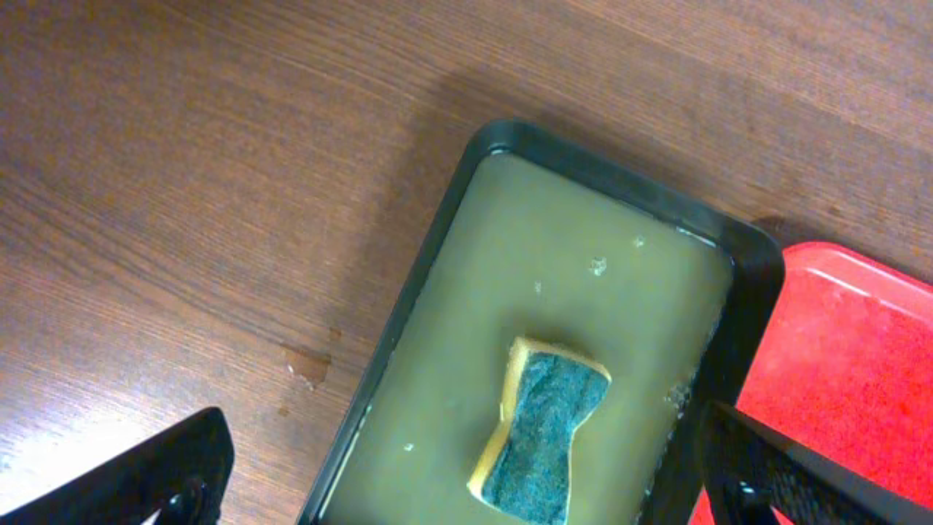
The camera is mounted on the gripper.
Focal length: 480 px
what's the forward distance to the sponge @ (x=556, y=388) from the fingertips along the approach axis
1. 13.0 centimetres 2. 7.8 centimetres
1
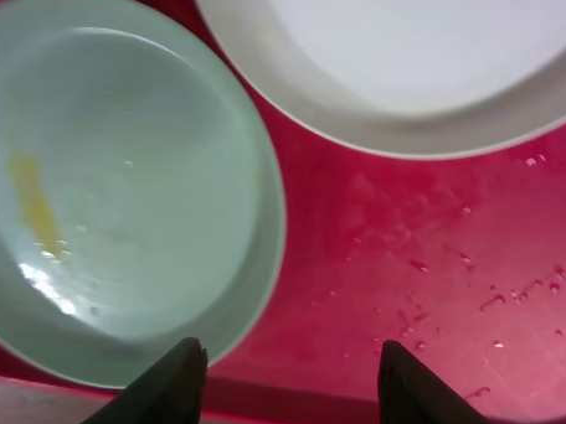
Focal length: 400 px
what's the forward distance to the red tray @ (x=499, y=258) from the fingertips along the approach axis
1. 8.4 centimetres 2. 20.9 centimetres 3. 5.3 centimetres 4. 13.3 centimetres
1
